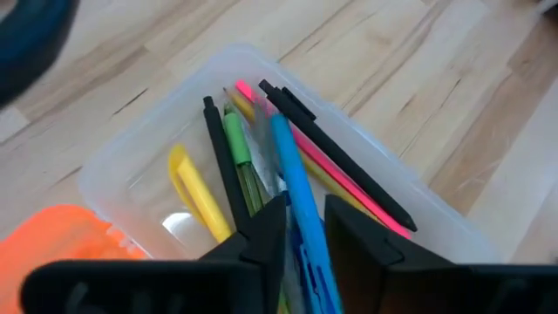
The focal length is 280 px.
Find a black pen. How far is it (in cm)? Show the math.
Pixel: (289, 109)
Edges: (261, 82), (416, 230)
Span in the image = sqrt((416 - 261)^2 + (230 - 82)^2) = 214 px
Actual span: about 14.3 cm
Depth = focal length * actual span / span in the image = 280 * 14.3 / 214 = 18.7 cm
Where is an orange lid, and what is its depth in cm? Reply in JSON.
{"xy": [64, 234], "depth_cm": 14.9}
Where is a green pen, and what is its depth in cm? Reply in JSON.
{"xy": [231, 121], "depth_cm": 18.6}
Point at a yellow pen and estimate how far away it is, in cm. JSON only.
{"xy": [185, 175], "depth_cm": 17.1}
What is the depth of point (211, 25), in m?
0.224
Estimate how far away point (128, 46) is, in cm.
20.9
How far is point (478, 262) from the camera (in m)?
0.199
